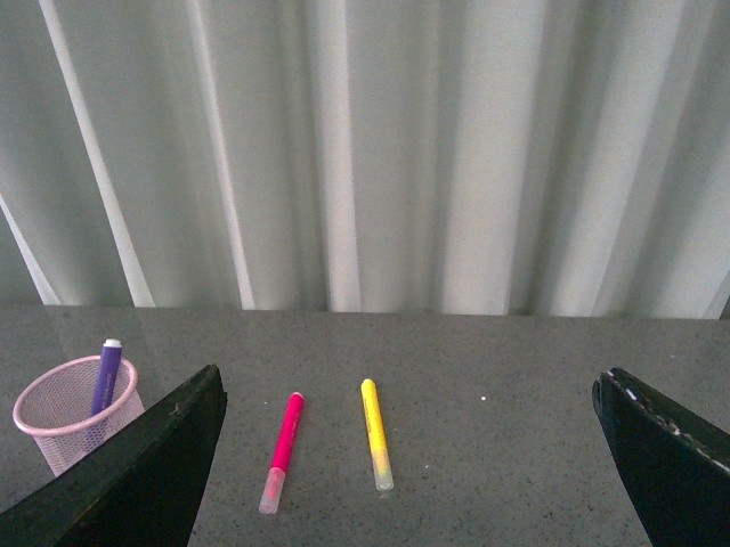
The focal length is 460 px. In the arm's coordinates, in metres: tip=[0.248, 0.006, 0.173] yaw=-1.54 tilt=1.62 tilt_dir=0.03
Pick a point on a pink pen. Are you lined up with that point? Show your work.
Pink pen: at (285, 445)
Going straight down, the gripper lands: below the picture
Gap right in the picture ≈ -0.092 m
Gap up in the picture ≈ 0.234 m
Picture right, in the arm's axes = (cos(yaw), sin(yaw)) = (cos(-1.54), sin(-1.54)) = (0.031, -1.000)
Picture up, in the arm's axes = (-sin(yaw), cos(yaw)) = (1.000, 0.031)
Move = gap right × picture right + gap up × picture up = -0.092 × (0.031, -1.000) + 0.234 × (1.000, 0.031) = (0.231, 0.099) m
Target = tip + move = (0.248, 0.006) + (0.231, 0.099) = (0.479, 0.105) m
Length of the move = √(0.231² + 0.099²) = 0.251 m
Lined up (within 0.02 m)? 0.251 ≥ 0.02, so no
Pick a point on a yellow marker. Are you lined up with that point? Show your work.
Yellow marker: at (376, 435)
Going straight down, the gripper lands: below the picture
Gap right in the picture ≈ -0.005 m
Gap up in the picture ≈ 0.241 m
Picture right, in the arm's axes = (cos(yaw), sin(yaw)) = (cos(-1.54), sin(-1.54)) = (0.031, -1.000)
Picture up, in the arm's axes = (-sin(yaw), cos(yaw)) = (1.000, 0.031)
Move = gap right × picture right + gap up × picture up = -0.005 × (0.031, -1.000) + 0.241 × (1.000, 0.031) = (0.241, 0.012) m
Target = tip + move = (0.248, 0.006) + (0.241, 0.012) = (0.489, 0.018) m
Length of the move = √(0.241² + 0.012²) = 0.241 m
Lined up (within 0.02 m)? 0.241 ≥ 0.02, so no
